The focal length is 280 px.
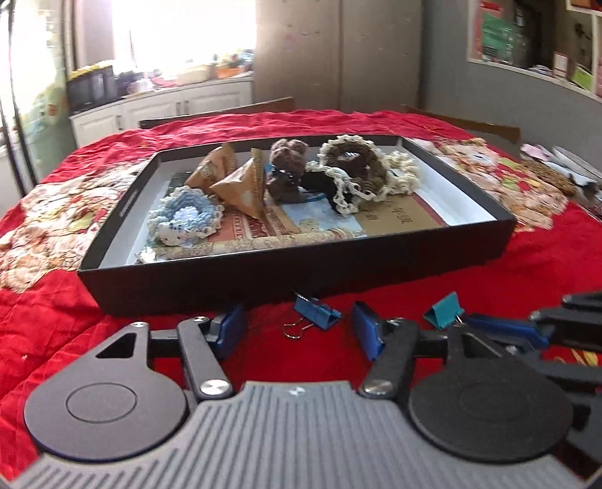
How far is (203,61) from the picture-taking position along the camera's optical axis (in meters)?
1.666

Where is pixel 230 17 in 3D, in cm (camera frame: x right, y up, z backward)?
(-51.0, 165.5, -156.6)

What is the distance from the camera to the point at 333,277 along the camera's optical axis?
0.166m

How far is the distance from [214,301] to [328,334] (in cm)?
6.9

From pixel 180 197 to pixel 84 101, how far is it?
80.35 inches

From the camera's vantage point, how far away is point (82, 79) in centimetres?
126.7

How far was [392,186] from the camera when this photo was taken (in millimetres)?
270

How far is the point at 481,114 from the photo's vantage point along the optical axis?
978mm

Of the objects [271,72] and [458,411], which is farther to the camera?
[271,72]

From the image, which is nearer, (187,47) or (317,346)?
(317,346)

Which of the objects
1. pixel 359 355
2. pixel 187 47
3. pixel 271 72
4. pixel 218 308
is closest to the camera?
pixel 359 355

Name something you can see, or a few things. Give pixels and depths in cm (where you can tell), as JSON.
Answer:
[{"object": "blue binder clip", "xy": [318, 312], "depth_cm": 15.6}, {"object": "red cloth", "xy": [56, 331]}]

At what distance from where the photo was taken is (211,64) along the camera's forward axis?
1.605 meters

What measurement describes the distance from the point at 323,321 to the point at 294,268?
0.112 ft

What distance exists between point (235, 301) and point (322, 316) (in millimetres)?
52

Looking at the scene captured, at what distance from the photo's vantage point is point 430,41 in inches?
45.43

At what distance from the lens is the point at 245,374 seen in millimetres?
132

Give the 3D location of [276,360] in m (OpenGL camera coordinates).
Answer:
(-0.011, -0.065, -0.139)
